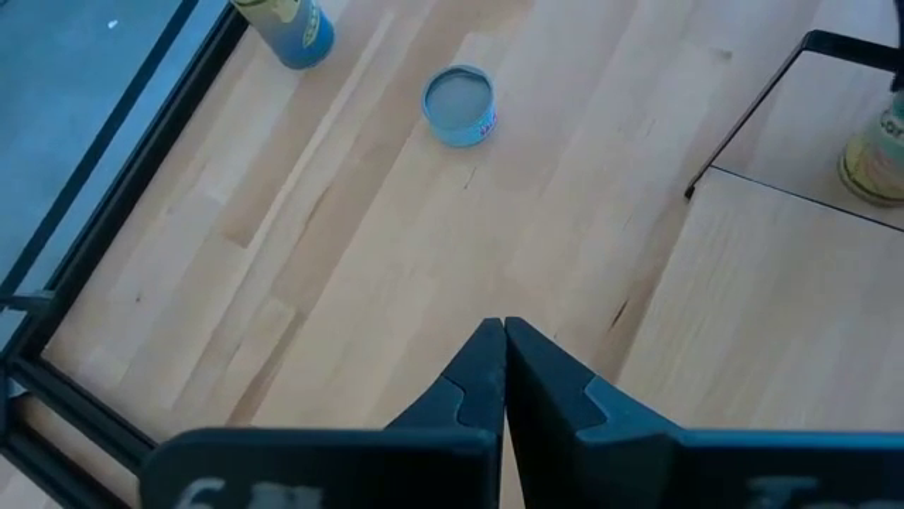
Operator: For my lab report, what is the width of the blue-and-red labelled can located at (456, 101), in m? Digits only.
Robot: 0.062
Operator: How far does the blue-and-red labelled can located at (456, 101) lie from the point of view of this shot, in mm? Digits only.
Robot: 409
